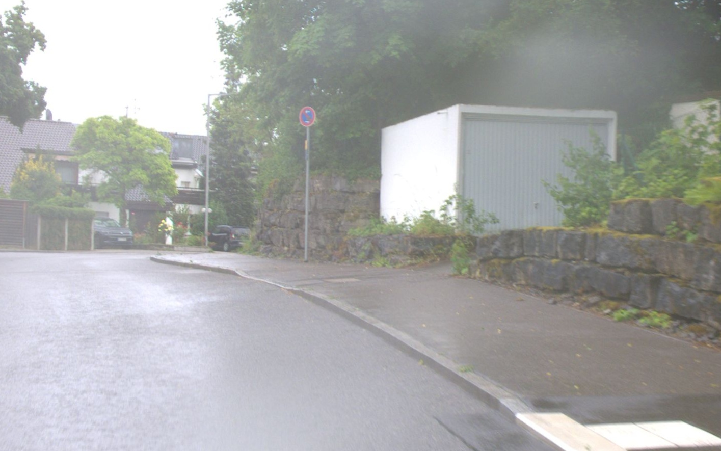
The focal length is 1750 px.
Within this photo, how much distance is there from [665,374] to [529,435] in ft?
8.50

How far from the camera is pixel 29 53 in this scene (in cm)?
6697

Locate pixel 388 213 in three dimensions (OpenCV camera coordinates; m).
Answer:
(0.57, -0.24, 35.68)

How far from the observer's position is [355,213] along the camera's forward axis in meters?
36.7

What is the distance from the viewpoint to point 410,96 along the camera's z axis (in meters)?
37.4

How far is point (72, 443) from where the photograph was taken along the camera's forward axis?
9.84 meters

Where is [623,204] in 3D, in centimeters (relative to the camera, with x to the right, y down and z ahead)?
(312, -25, 2068)

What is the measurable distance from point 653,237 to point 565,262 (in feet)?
8.73

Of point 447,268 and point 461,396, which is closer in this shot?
point 461,396

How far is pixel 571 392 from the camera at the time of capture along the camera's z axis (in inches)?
440

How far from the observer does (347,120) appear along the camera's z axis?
36730 millimetres

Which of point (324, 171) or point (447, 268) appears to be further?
point (324, 171)

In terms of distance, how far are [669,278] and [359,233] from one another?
721 inches

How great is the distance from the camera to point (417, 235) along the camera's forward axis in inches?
1180

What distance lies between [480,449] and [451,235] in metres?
20.0

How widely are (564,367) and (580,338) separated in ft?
6.95

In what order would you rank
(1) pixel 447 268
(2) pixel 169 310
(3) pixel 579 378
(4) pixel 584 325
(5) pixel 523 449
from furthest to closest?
(1) pixel 447 268, (2) pixel 169 310, (4) pixel 584 325, (3) pixel 579 378, (5) pixel 523 449

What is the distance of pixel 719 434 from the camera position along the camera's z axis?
954 centimetres

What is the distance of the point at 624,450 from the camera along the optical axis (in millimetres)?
9053

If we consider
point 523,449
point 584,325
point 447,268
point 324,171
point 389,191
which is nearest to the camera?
point 523,449

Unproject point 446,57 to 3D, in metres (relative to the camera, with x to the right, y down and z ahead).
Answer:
(1.90, -3.69, 38.53)

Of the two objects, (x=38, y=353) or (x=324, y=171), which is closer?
(x=38, y=353)

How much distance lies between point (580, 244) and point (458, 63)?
18350 millimetres
